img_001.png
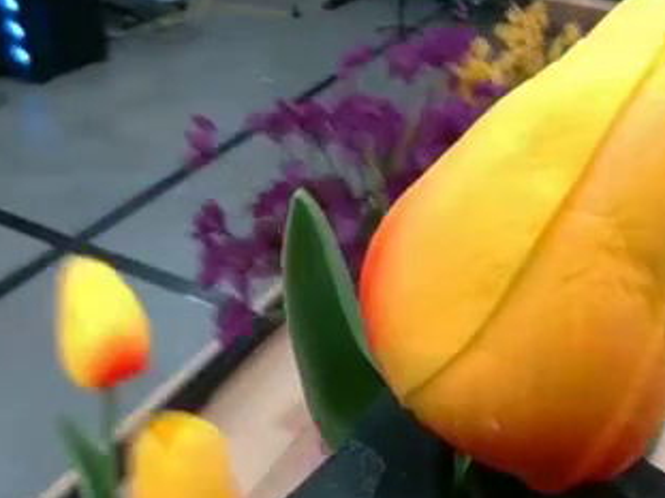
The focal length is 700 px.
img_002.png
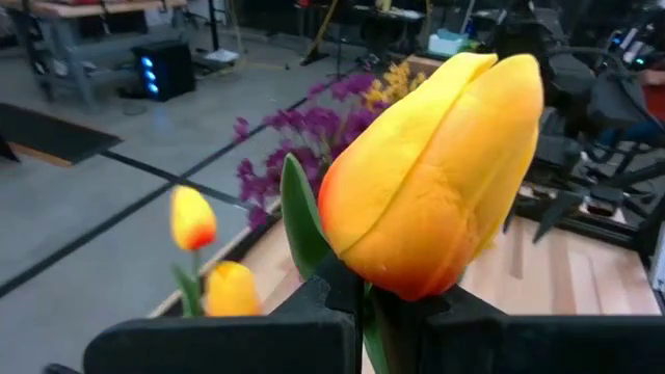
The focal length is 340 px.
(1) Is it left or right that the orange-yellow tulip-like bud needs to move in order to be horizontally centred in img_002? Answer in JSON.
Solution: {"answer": "right"}
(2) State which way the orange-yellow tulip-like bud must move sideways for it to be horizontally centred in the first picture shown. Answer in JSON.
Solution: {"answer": "right"}
